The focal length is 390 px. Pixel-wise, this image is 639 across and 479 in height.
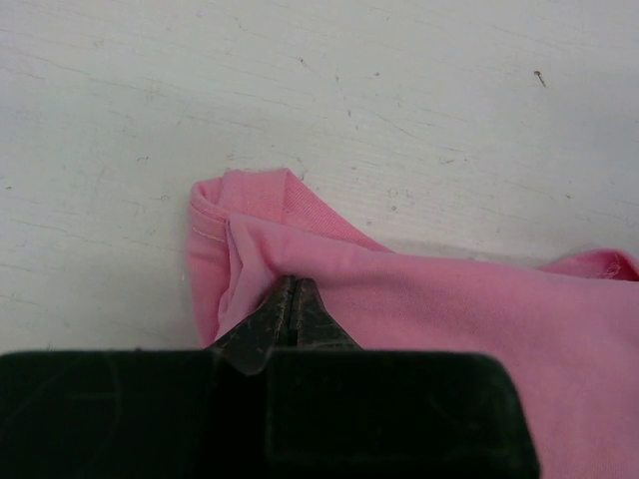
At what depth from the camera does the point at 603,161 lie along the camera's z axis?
7.80 inches

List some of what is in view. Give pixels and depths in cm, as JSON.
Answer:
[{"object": "pink cloth", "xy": [449, 299], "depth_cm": 15.3}]

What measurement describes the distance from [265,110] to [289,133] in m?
0.016

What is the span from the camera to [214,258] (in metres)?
0.152

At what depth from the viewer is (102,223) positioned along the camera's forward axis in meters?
0.158

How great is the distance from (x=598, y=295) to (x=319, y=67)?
0.159 m

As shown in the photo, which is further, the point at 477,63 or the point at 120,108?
the point at 477,63

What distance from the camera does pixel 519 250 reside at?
0.180 m

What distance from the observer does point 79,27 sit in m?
0.177

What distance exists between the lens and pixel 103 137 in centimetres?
16.6

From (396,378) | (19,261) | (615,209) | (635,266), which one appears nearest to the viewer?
(396,378)

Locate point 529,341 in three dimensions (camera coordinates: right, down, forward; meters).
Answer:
(0.087, 0.040, 0.156)

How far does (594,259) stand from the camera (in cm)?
17.9

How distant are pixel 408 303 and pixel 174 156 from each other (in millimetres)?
116

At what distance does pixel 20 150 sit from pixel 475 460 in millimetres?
195

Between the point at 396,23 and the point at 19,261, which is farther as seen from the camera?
the point at 396,23

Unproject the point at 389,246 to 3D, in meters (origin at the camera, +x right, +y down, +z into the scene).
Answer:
(0.034, 0.002, 0.172)

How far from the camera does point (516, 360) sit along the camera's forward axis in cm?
15.6
